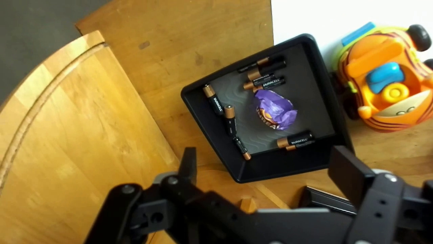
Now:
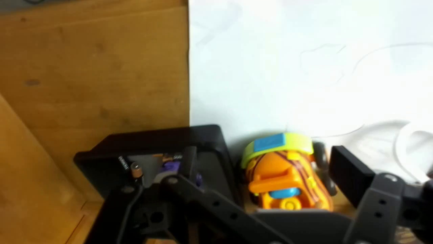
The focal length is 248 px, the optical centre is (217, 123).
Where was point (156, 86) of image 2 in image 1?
[242, 15]
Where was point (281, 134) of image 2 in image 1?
[370, 23]
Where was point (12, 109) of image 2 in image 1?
[127, 79]
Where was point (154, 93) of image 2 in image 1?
[240, 22]
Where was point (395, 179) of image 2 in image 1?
on the gripper
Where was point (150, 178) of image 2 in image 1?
[242, 120]
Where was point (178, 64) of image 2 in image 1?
out of view
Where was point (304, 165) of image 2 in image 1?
[404, 38]
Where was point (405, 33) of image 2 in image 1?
out of view
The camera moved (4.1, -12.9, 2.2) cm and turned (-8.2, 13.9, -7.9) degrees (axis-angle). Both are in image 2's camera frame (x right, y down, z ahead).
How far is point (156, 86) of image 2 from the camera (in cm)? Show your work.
Match in image 1: (242, 15)
Lens distortion: small
Without the rotation = (242, 15) rotated by (8.2, -13.9, 7.9) degrees = (200, -29)
Parallax in y = -29 − 86 = -115 px
Pixels from centre = -29 − 123 = -152 px
Depth = (focal length × move down − pixels from centre × move ahead) ÷ parallax = (248 × (-12.9) − (-152) × 2.2) ÷ (-115) = (-3199.2 − (-334.4)) ÷ (-115) = -2864.8 ÷ (-115) = 24.9 cm
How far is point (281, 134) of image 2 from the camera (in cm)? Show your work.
Match in image 1: (370, 23)
Lens distortion: small
Without the rotation = (370, 23) rotated by (8.2, -13.9, 7.9) degrees = (316, 11)
Parallax in y = 11 − 134 = -123 px
Pixels from centre = 11 − 123 = -112 px
Depth = (focal length × move down − pixels from centre × move ahead) ÷ parallax = (248 × (-12.9) − (-112) × 2.2) ÷ (-123) = (-3199.2 − (-246.4)) ÷ (-123) = -2952.8 ÷ (-123) = 24.0 cm
